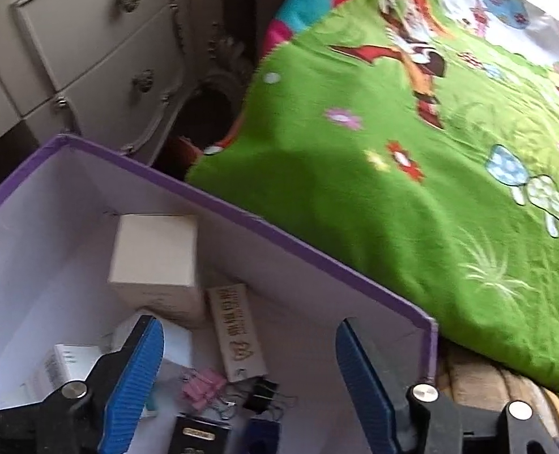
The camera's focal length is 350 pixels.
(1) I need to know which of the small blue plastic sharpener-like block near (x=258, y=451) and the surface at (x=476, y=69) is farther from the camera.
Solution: the surface at (x=476, y=69)
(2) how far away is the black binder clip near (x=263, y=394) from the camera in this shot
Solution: ~0.243 m
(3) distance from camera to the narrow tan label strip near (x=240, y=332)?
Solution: ~0.264 m
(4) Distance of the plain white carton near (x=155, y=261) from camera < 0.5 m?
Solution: yes
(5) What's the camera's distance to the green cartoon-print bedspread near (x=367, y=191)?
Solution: ~0.197 m
